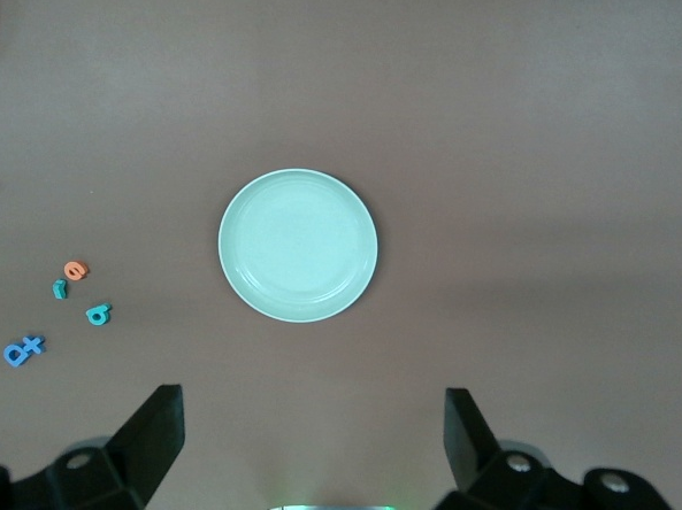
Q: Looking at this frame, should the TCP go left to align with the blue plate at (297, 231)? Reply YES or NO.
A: YES
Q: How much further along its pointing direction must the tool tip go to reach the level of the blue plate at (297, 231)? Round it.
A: Close to 41 centimetres.
